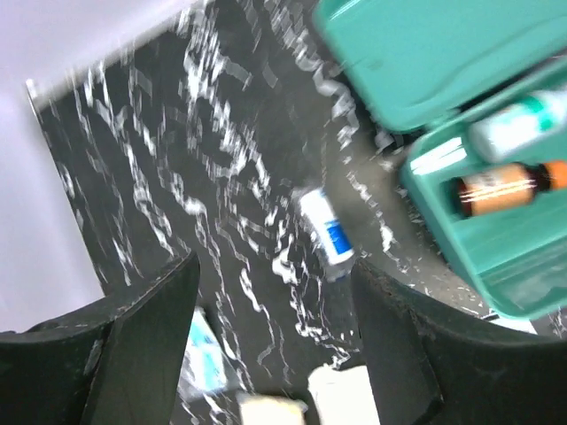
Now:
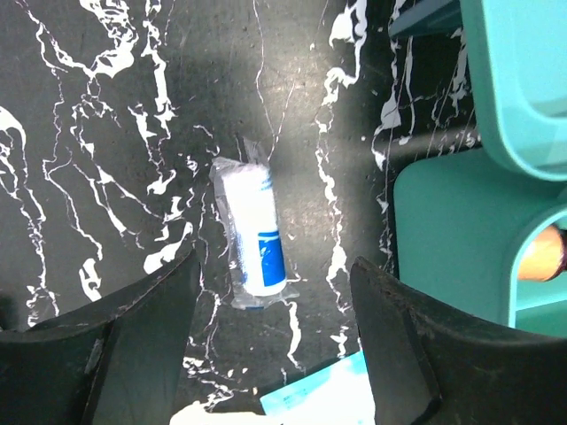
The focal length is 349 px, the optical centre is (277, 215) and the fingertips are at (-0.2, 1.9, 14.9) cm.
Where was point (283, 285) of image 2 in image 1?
[351, 253]
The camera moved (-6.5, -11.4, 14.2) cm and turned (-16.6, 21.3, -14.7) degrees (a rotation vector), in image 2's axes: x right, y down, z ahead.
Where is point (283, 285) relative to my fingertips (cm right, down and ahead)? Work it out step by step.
Match in image 1: (351, 253)
Lens distortion: small
Corrected for the turn = (351, 253) rotated by (16.6, -21.3, 14.7) degrees = (221, 152)
Disparity in y = 152 - 285 = -133 px
Pixels from centre = 152 - 215 = -63 px
Depth = (focal length × move down - pixels from centre × move ahead) / disparity = (349 × (-11.4) - (-63) × 14.2) / (-133) = (-3978.6 - (-894.6)) / (-133) = -3084 / (-133) = 23.2 cm
Right of the camera = (x - centre x) × depth / focal length = (283 - 277) × 23.2 / 349 = 0.4 cm
Down from the camera = (y - centre y) × depth / focal length = (285 - 215) × 23.2 / 349 = 4.7 cm
From the fingertips = (right, down, depth) - fingertips = (0.4, 4.7, 23.2) - (-0.2, 1.9, 14.9) = (0.6, 2.8, 8.3) cm
Between the fingers? no
